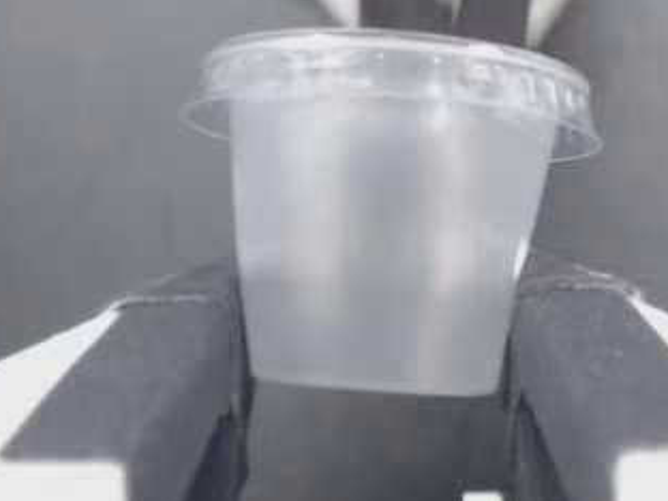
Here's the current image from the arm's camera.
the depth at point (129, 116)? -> 0.438 m
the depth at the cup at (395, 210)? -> 0.115 m
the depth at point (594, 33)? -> 0.451 m
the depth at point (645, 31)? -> 0.449 m
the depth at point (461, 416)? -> 0.336 m
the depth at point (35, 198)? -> 0.412 m
